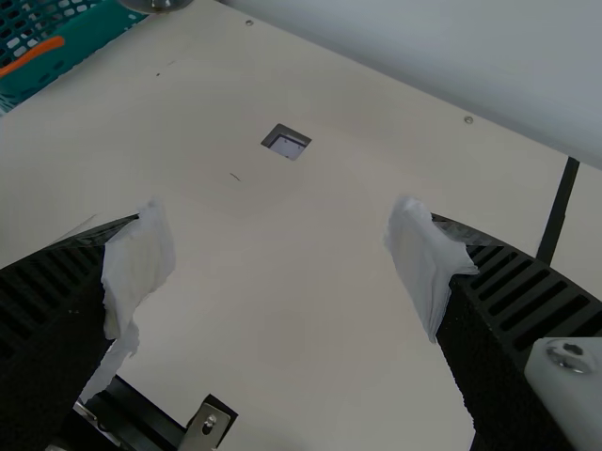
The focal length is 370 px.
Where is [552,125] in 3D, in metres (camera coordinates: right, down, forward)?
(0.408, -0.162, 0.594)

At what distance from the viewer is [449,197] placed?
52.6cm

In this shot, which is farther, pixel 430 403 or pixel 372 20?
pixel 372 20

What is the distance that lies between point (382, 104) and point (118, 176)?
422mm

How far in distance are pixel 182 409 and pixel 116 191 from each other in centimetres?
30.2

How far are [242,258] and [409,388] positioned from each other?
248 mm

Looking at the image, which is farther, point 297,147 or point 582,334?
point 297,147

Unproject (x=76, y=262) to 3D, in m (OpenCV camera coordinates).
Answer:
(-0.052, 0.009, 0.084)

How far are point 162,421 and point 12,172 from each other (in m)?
0.408

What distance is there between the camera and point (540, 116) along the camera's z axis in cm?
59.4

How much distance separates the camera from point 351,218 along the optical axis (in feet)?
1.656

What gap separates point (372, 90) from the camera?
2.035ft

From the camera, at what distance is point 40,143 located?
54.4 cm

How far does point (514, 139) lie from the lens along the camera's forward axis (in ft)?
1.917

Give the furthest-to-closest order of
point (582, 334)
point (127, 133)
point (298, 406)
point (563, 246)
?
1. point (127, 133)
2. point (563, 246)
3. point (298, 406)
4. point (582, 334)

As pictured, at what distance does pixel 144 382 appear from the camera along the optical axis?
399 mm

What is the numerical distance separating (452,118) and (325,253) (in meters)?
0.323

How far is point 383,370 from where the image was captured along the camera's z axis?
41.6cm

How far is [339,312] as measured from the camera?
445 millimetres

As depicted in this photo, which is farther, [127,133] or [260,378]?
[127,133]

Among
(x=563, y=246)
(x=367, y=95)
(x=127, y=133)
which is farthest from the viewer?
(x=367, y=95)

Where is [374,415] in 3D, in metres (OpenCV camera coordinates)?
(0.079, 0.206, 0.395)

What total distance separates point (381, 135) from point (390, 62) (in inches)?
7.08
